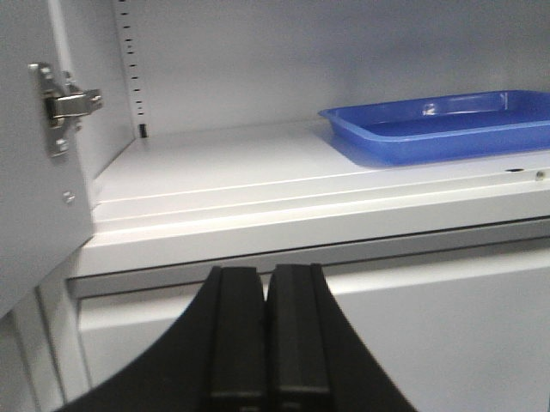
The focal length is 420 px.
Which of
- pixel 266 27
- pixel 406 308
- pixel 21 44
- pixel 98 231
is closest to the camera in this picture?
pixel 21 44

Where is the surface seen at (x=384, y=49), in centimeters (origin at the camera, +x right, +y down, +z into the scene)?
(20.7, -24.2, 74.1)

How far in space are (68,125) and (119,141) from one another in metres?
0.328

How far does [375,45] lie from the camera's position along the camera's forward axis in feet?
2.417

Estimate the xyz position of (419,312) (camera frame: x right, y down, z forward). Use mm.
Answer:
(131, 106, 362)

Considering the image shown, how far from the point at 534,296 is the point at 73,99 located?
405 mm

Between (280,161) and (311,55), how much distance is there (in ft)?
1.041

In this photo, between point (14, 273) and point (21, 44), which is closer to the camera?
point (14, 273)

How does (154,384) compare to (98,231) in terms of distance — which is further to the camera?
(98,231)

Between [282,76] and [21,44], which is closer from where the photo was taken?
[21,44]

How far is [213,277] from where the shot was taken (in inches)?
4.27

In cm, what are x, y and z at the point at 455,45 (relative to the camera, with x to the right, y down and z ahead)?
(33.5, -25.2, 75.5)

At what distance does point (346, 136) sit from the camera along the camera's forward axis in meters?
0.532

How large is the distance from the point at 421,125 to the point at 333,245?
33.3 centimetres

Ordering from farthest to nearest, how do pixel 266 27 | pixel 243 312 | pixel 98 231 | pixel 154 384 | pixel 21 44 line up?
1. pixel 266 27
2. pixel 98 231
3. pixel 21 44
4. pixel 243 312
5. pixel 154 384

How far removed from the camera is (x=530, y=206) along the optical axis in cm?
35.1

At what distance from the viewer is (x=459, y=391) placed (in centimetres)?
38.6

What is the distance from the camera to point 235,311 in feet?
0.303

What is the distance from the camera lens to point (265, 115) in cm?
74.5

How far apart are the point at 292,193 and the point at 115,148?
32.1cm

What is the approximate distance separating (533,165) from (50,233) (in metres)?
0.399

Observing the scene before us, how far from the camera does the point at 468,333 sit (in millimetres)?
372

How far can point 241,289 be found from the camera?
0.339 feet
